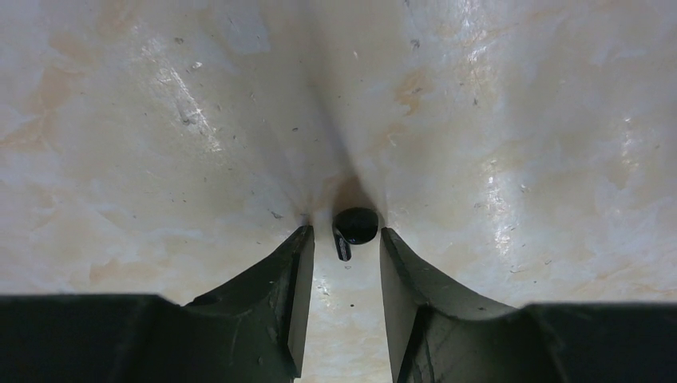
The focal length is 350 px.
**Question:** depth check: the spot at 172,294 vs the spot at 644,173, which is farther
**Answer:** I'd go with the spot at 172,294.

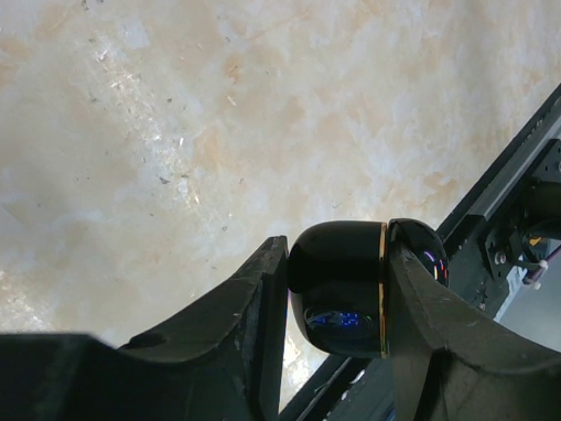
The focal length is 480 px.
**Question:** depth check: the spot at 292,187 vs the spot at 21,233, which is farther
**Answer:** I'd go with the spot at 292,187.

